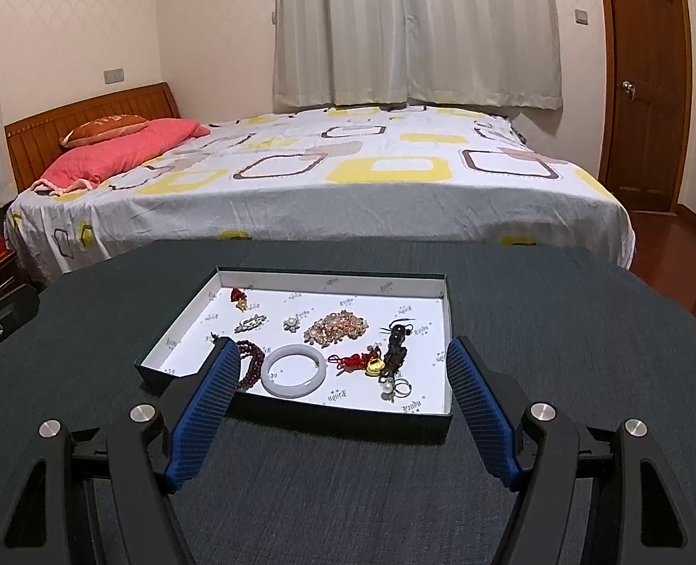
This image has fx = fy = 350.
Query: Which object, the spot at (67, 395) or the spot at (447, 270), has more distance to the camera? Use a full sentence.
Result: Of the spot at (67, 395) and the spot at (447, 270), the camera is farther from the spot at (447, 270).
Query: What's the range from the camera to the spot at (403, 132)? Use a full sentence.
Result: The photo places the spot at (403, 132) at a depth of 109.9 cm.
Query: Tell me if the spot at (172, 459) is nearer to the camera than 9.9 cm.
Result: Yes.
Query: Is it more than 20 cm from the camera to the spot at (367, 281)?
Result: Yes.
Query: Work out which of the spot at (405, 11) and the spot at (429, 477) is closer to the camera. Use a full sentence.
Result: Of the spot at (405, 11) and the spot at (429, 477), the lower depth value goes to the spot at (429, 477).
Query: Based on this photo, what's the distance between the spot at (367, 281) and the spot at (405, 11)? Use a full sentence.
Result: The estimated distance from the spot at (405, 11) to the spot at (367, 281) is 175.3 cm.
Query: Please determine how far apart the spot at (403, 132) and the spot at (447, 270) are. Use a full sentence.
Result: Going straight from the spot at (403, 132) to the spot at (447, 270) covers 75.7 cm.
